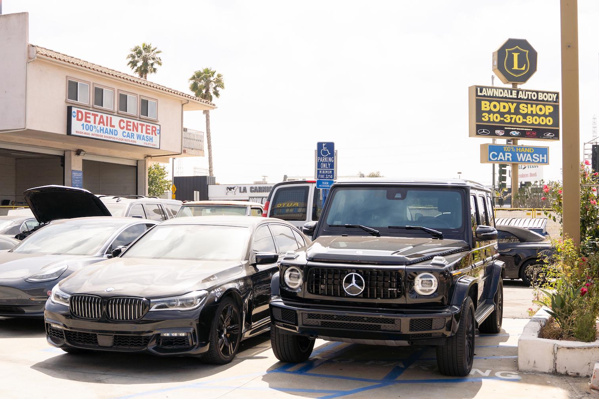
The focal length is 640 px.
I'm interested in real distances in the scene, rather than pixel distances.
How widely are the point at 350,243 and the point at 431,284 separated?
104 centimetres

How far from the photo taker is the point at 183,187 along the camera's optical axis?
6156 centimetres

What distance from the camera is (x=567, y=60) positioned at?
339 inches

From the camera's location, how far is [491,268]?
823 centimetres

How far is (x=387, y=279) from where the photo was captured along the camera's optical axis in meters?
5.83

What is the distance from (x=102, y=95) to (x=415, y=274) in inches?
1003

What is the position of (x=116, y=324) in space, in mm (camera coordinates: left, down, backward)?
(1781, 1217, -6250)

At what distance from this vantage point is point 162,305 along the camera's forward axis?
629cm

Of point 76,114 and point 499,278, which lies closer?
point 499,278

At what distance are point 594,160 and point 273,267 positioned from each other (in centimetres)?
906

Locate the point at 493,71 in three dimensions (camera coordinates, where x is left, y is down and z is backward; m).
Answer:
(-10.38, -6.84, -34.31)

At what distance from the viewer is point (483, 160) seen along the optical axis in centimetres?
3380

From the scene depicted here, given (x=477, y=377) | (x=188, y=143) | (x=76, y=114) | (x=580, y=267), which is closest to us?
(x=477, y=377)

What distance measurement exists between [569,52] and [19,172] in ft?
114

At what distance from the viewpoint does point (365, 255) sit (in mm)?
5948

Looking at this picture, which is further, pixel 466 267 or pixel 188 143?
pixel 188 143

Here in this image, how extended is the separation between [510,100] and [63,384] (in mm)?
31958

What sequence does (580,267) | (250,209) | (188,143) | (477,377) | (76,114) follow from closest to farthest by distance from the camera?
(477,377) → (580,267) → (250,209) → (76,114) → (188,143)

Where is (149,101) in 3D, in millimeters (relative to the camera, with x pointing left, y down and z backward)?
(7330, -4784, -31570)

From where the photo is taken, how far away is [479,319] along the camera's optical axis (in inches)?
269

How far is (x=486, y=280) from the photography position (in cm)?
793

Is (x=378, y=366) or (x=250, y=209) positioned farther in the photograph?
(x=250, y=209)

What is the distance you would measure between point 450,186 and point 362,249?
166 cm
